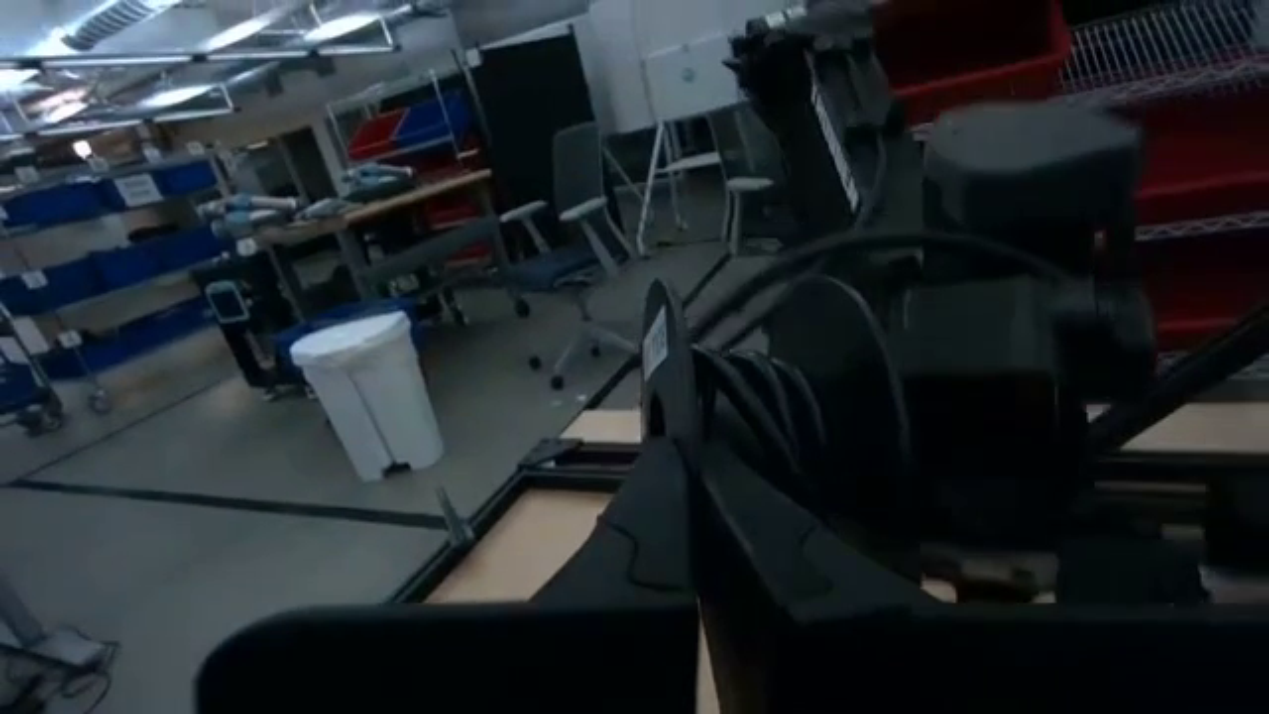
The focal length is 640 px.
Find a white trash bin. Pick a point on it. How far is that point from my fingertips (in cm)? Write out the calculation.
Where the fingertips would meet: pixel (697, 474), depth ≈ 11.0 cm
White trash bin: pixel (353, 357), depth ≈ 240.0 cm
Ahead = object depth - fingertip depth = 240.0 - 11.0 = 229.0 cm
Right of the fingertips ≈ -107.8 cm
Down from the fingertips ≈ -3.5 cm
Straight-line distance = √(ahead² + right² + down²) = √(229.0² + (-107.8)² + (-3.5)²) = 253.1 cm
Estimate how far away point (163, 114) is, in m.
5.023
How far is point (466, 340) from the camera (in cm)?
416.7
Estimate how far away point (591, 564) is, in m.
0.065
